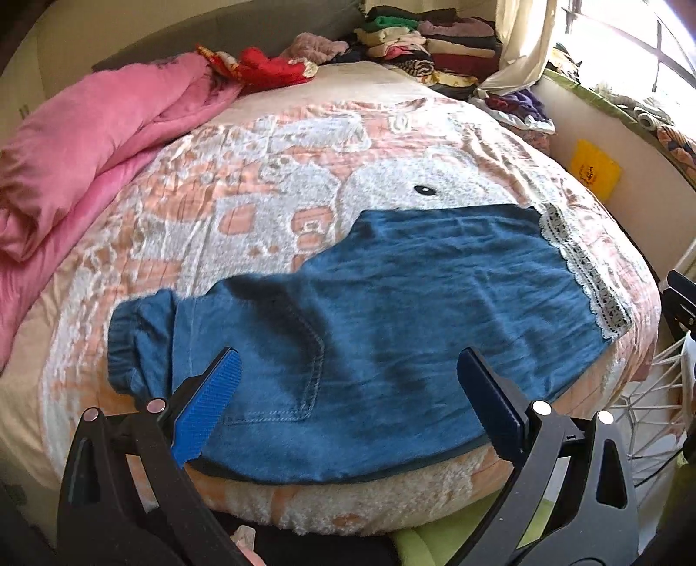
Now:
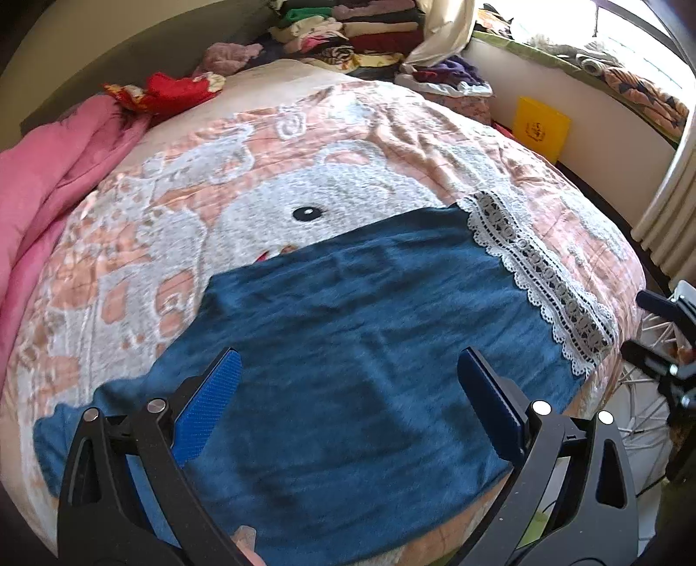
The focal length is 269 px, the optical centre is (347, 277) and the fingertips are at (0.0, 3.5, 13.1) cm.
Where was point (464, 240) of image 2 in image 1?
[535, 232]
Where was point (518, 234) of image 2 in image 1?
[571, 237]
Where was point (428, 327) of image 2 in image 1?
[515, 277]
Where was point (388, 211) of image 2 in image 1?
[484, 202]
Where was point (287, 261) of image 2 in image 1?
[421, 215]
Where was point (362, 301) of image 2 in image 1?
[474, 250]
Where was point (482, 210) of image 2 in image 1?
[549, 216]
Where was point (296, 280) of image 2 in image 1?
[428, 228]
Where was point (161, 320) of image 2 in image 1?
[299, 238]
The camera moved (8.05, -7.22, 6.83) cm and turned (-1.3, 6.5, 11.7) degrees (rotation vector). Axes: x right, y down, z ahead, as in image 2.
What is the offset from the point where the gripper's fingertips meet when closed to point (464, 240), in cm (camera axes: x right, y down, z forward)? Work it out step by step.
In image 1: (535, 232)
Lens distortion: too large to triangulate
Depth by eye ≈ 22.3 cm
Right of the camera ≈ 10.5 cm
Down from the camera ≈ -3.4 cm
From the fingertips = (right, down, depth) - fingertips = (10.5, -3.4, 22.3) - (0.0, 3.5, 13.1) = (10.5, -6.9, 9.2) cm
Between the fingers? no
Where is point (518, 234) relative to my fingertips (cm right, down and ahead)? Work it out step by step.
In image 1: (571, 237)
Lens distortion: too large to triangulate
Depth by eye ≈ 21.6 cm
Right of the camera ≈ 16.4 cm
Down from the camera ≈ -4.2 cm
From the fingertips = (right, down, depth) - fingertips = (16.4, -4.2, 21.6) - (0.0, 3.5, 13.1) = (16.4, -7.7, 8.5) cm
Between the fingers? no
